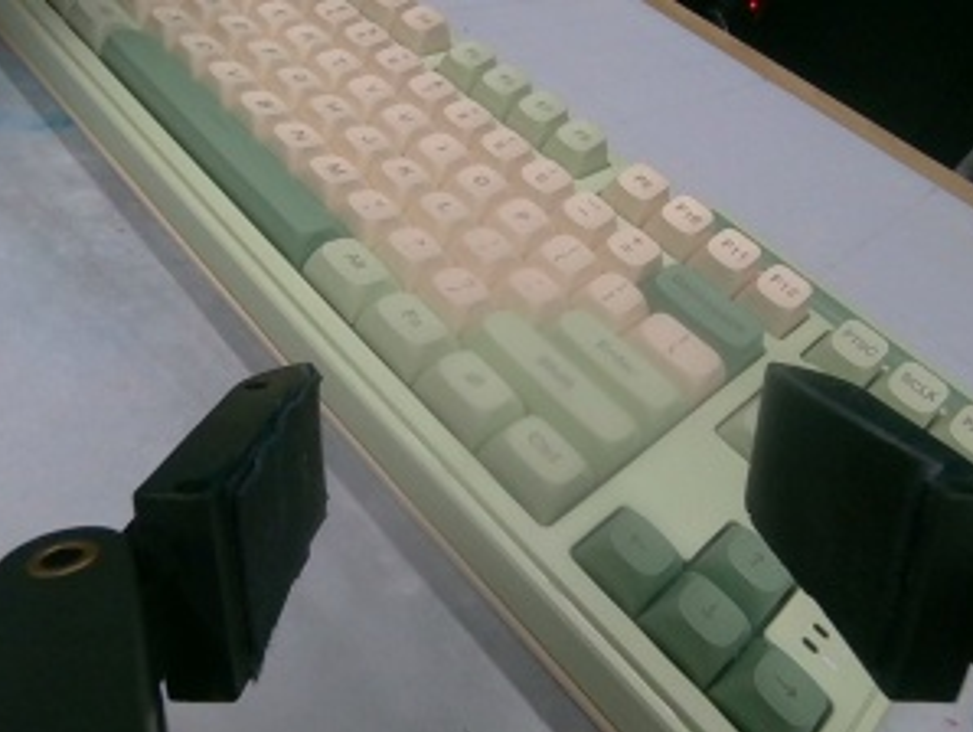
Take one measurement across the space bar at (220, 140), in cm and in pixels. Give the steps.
Real size ≈ 1.6 cm
Endpoints: (199, 161), (237, 125)
Apparent size = √((237 − 199)² + (161 − 125)²) = 52 px
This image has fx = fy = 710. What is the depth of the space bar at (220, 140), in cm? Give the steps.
Distance = focal length × real size / apparent size = 710 × 1.6 / 52 = 21.8 cm
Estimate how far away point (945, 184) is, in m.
0.43
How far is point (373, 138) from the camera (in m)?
0.22
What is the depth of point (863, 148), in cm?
39.7
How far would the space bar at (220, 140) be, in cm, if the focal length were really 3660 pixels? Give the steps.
Distance = focal length × real size / apparent size = 3660 × 1.6 / 52 = 112.6 cm
